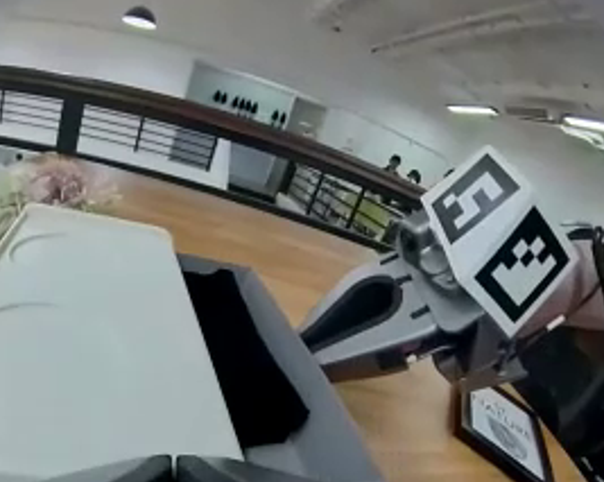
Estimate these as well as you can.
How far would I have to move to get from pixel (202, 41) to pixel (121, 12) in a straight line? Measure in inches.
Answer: Close to 57.7 inches.
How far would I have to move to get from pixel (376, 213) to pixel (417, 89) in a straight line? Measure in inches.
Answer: Close to 152.1 inches.
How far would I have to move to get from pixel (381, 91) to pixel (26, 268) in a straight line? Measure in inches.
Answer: Close to 285.6 inches.
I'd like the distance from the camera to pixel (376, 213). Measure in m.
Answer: About 4.150 meters from the camera.
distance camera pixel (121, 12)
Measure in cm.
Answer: Maybe 472.0 centimeters.
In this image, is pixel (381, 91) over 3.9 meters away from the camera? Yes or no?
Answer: Yes
